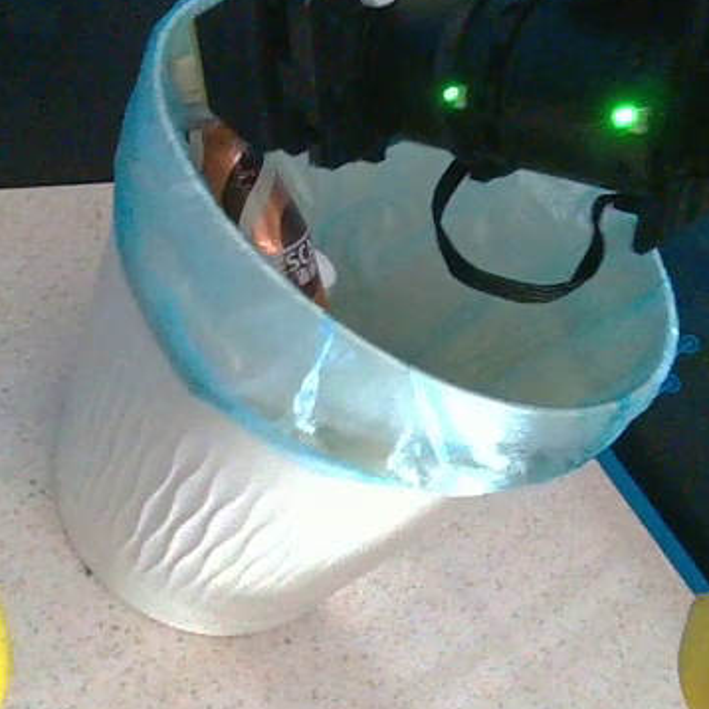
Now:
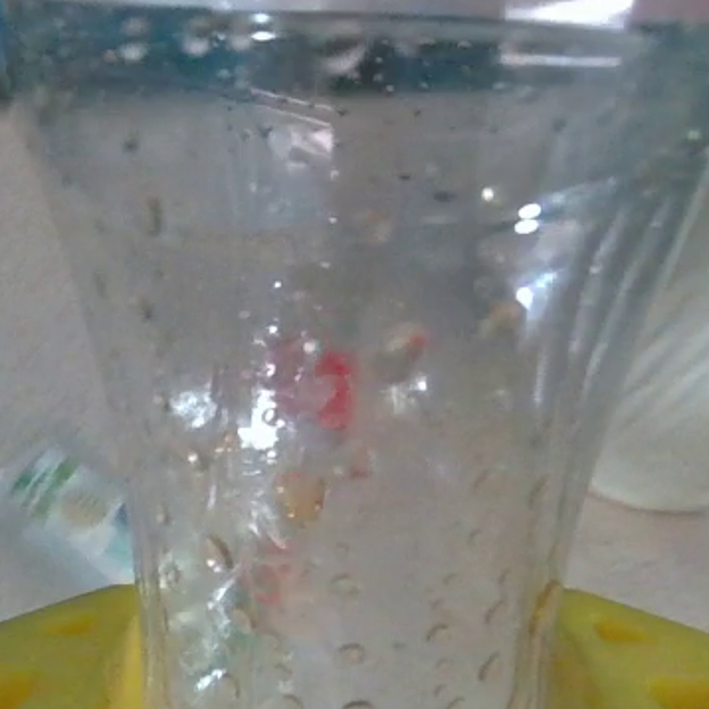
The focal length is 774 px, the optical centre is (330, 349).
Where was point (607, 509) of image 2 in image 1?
[191, 653]
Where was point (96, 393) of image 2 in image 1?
out of view
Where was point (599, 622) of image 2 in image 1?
on the gripper
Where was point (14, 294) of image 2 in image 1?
out of view
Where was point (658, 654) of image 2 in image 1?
on the gripper
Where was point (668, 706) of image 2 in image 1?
on the gripper
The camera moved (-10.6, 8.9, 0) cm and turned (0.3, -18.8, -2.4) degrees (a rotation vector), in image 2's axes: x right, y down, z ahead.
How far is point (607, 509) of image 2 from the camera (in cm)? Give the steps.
Match in image 1: (191, 653)
Lens distortion: small
Without the rotation = (191, 653) rotated by (-0.3, 18.8, 2.4) degrees = (435, 655)
Parallax in x = 435 - 607 = -172 px
Pixels from centre = 435 - 330 = 105 px
Depth = (focal length * move right - pixels from centre * move ahead) / parallax = (774 * (-10.6) - 105 * 0) / (-172) = (-8204.4 - 0) / (-172) = -8204.4 / (-172) = 47.7 cm
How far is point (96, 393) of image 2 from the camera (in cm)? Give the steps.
Match in image 1: out of view, so can't triangulate
Depth by eye: about 43.9 cm
